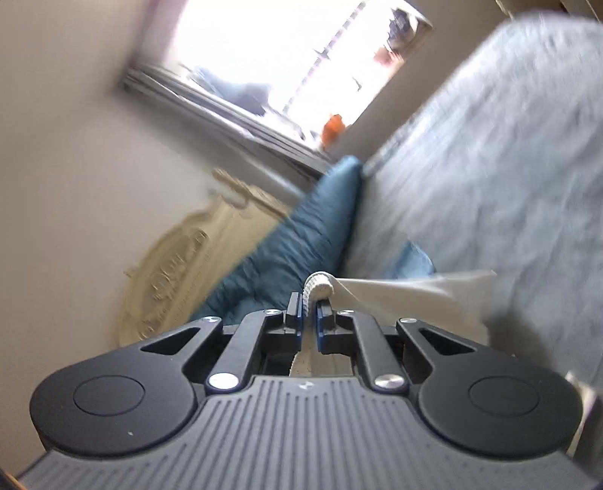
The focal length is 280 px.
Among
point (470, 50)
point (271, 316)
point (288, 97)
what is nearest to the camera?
point (271, 316)

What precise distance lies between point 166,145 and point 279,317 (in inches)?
83.42

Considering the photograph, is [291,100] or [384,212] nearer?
[384,212]

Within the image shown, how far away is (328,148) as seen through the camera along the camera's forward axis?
218.2cm

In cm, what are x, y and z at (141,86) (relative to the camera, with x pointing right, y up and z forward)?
(-134.9, 127.8, 172.2)

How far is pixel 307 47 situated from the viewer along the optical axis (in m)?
2.093

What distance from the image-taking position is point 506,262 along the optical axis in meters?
0.534

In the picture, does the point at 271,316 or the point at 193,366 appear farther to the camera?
the point at 271,316

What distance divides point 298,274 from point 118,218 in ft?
3.783

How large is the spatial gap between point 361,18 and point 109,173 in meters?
2.318

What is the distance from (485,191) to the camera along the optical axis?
2.293 ft

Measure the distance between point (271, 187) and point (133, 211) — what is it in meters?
1.027

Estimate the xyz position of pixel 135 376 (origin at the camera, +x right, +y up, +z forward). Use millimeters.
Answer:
(-43, -33, 55)

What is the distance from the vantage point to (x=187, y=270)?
1.405m

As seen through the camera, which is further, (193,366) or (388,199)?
(388,199)

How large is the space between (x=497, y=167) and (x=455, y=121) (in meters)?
0.451

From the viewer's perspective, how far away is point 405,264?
2.975 ft

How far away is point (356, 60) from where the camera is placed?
2082mm

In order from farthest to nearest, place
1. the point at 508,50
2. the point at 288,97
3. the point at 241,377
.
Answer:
the point at 288,97 → the point at 508,50 → the point at 241,377

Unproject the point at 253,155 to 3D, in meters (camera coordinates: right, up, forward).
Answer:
(-0.417, 0.685, 2.062)

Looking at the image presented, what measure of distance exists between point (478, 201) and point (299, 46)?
224.7 cm

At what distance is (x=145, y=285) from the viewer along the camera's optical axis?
123.4 cm

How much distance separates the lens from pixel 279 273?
1182 millimetres
